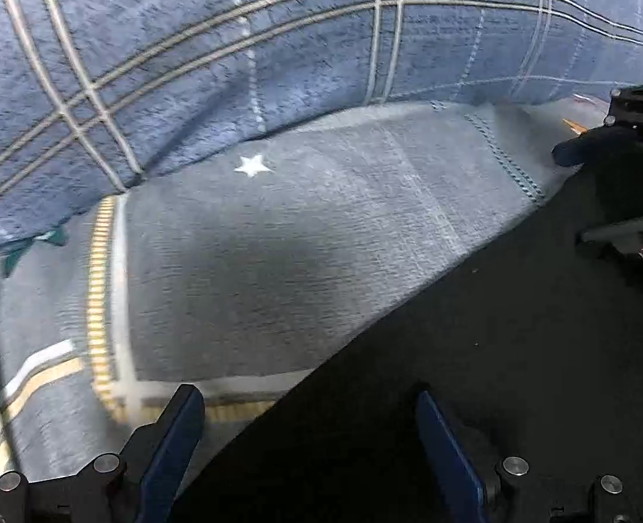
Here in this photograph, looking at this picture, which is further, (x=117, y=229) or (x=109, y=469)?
(x=117, y=229)

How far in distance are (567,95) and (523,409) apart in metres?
0.338

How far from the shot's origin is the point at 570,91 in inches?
11.08

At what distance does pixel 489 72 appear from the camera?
0.213 m

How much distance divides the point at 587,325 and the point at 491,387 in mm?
60

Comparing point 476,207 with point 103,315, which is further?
point 476,207

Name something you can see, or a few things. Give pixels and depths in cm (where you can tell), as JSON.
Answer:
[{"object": "large blue plaid pillow", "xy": [254, 38]}, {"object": "grey-blue bed sheet", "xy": [285, 249], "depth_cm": 14.4}]

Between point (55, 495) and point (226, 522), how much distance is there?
0.174 feet

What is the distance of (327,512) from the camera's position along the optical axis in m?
0.089

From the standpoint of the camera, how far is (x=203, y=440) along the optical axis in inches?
4.02

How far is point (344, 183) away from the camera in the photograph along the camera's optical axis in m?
0.164

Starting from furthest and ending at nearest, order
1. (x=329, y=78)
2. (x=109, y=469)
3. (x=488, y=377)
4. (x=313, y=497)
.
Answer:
(x=329, y=78), (x=488, y=377), (x=313, y=497), (x=109, y=469)

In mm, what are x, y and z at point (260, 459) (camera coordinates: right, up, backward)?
(-18, -59, -96)

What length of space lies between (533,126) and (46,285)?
1.022 ft

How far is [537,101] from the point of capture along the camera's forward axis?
254 millimetres

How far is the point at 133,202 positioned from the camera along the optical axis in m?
0.157

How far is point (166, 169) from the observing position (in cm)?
16.7

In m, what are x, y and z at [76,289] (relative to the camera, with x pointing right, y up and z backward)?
(-0.104, -0.009, -0.129)
